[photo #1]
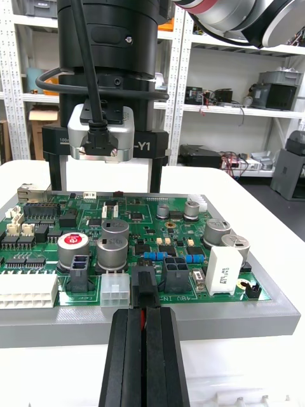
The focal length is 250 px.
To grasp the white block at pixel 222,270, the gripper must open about 1.6 cm.
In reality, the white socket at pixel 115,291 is 1.5 cm wide.
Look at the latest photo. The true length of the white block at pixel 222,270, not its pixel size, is 2.5 cm.
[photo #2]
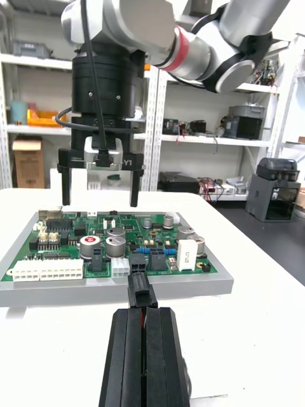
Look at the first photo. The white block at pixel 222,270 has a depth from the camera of 12.8 cm.
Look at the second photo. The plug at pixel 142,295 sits 12.2 cm from the camera.
